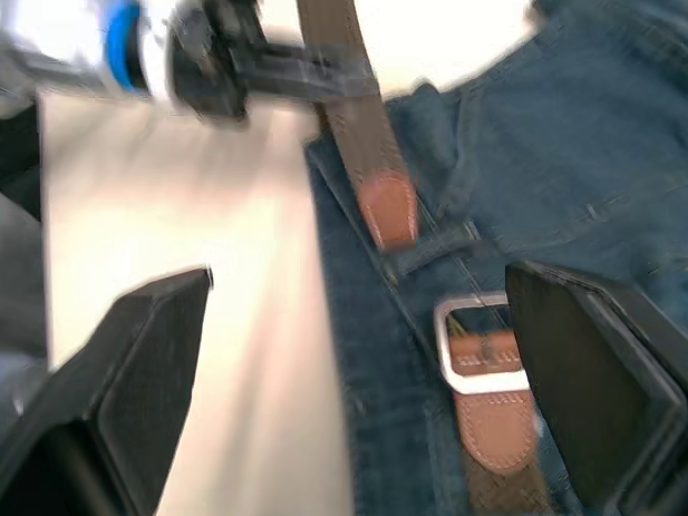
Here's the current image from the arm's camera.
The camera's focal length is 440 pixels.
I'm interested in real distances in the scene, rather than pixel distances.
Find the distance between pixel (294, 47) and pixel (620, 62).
Roughly 0.229 meters in a straight line.

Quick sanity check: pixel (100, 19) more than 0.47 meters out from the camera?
Nope.

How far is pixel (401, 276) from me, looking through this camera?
0.235 meters, roughly.

